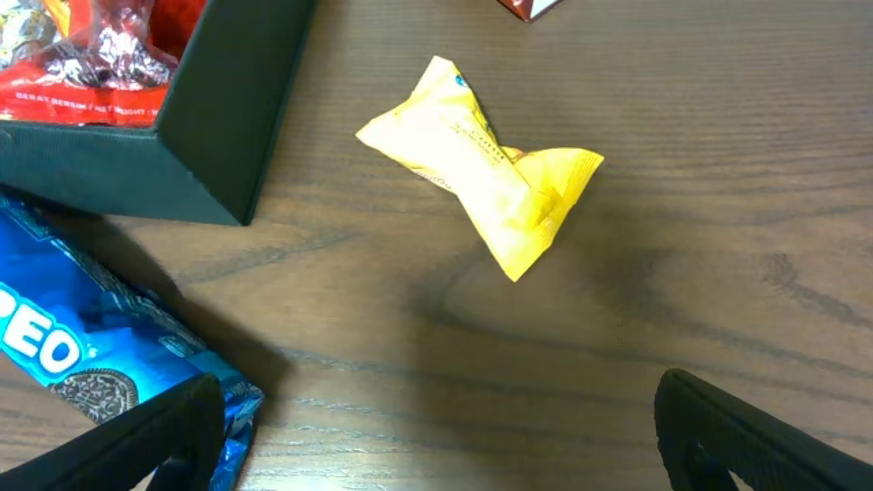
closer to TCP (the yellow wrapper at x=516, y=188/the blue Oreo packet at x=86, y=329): the yellow wrapper
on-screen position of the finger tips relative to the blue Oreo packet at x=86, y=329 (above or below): below
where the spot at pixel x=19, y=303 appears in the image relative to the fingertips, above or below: above
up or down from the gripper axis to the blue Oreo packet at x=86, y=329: down
